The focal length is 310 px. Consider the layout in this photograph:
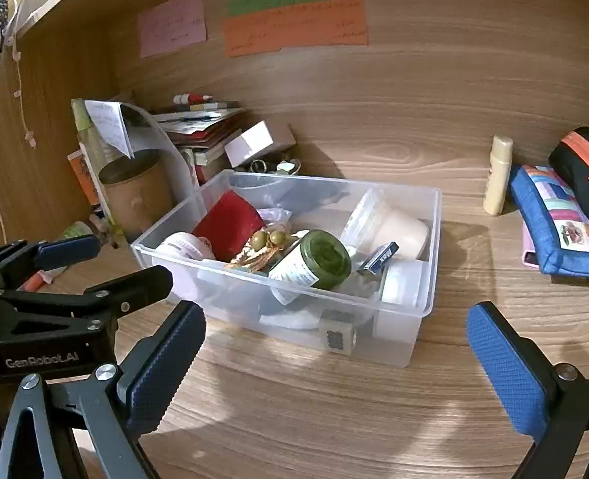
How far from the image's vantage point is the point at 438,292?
0.27m

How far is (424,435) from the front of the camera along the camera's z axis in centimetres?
16.6

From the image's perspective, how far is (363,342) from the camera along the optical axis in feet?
0.69

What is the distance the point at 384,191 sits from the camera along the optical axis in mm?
300

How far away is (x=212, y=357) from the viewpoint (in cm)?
24.9

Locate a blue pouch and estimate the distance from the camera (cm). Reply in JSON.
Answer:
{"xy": [568, 235], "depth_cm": 20.5}

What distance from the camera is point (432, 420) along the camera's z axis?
17.4cm

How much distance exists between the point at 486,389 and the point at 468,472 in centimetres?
6.7

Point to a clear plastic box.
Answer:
(433,235)

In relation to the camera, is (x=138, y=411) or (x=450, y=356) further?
(x=450, y=356)

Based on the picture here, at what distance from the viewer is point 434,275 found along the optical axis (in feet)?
0.62

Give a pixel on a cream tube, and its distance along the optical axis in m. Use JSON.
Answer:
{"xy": [498, 174], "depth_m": 0.310}

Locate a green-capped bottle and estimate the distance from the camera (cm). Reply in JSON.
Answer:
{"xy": [319, 258], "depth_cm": 20.3}

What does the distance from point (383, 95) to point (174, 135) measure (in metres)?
0.27

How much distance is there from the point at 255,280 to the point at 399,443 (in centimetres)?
14.7

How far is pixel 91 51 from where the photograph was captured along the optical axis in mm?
399

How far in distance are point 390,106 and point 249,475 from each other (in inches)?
16.22

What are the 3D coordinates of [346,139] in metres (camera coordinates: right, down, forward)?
(0.069, -0.137, 0.413)

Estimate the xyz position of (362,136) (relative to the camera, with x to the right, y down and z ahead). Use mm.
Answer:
(91, -139, 402)

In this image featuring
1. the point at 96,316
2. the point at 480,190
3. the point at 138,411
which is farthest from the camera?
the point at 480,190

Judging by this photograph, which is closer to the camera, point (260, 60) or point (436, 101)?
point (436, 101)
